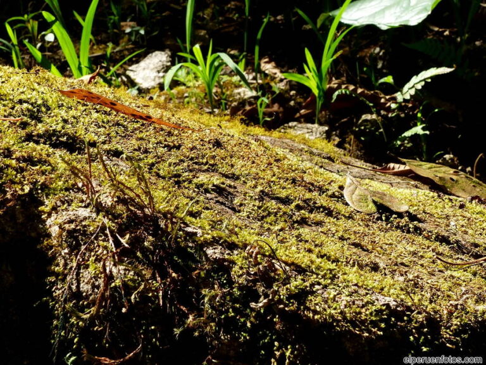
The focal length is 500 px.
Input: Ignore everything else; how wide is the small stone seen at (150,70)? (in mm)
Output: Somewhere near 50 mm.
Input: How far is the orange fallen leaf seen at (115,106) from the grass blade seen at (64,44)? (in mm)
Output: My estimate is 225 mm.
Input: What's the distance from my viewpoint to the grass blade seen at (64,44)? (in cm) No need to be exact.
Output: Roughly 65 cm from the viewpoint.
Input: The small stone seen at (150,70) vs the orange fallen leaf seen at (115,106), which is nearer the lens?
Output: The orange fallen leaf is closest.
